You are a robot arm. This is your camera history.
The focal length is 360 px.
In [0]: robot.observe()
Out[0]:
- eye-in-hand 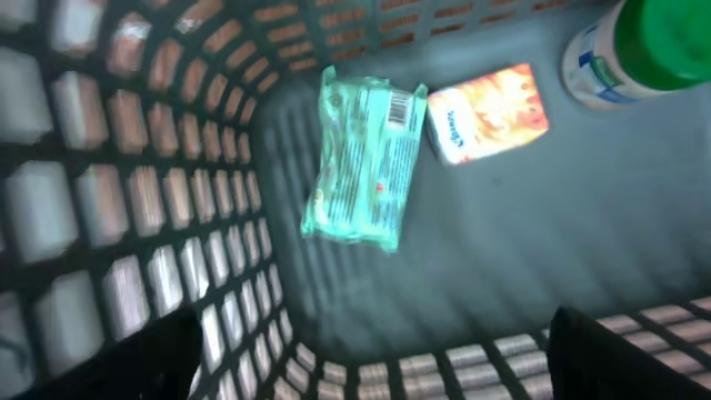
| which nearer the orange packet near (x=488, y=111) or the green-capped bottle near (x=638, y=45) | the green-capped bottle |
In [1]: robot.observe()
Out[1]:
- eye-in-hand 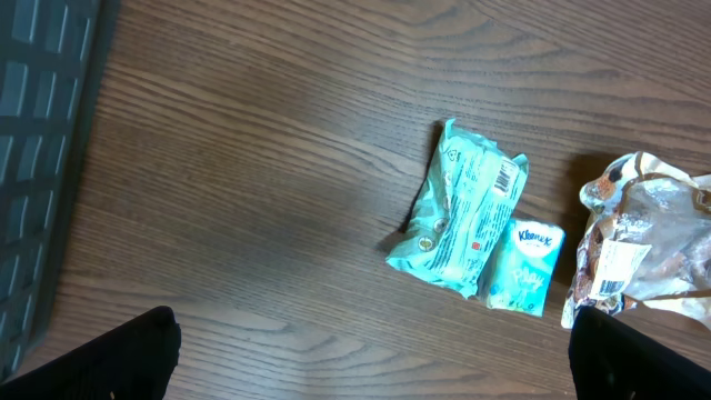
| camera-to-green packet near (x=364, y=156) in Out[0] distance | 26.1 cm |
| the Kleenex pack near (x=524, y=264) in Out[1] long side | 7.1 cm |
